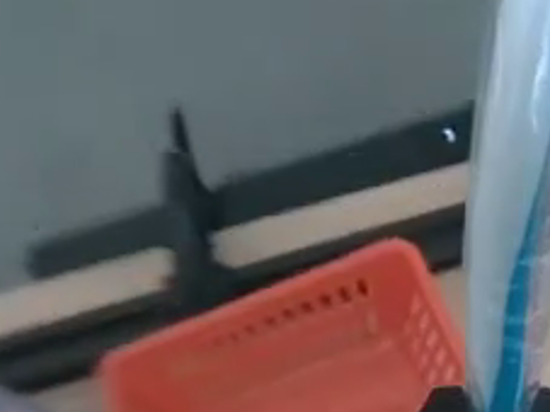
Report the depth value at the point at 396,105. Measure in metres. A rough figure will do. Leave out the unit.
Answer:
1.21
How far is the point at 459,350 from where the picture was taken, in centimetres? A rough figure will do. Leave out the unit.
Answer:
25
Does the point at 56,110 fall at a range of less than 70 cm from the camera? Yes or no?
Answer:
No.
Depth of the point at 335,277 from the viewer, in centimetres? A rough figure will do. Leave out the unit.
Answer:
27
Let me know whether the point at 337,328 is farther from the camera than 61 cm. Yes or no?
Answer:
No.
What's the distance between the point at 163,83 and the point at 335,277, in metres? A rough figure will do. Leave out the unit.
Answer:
1.07
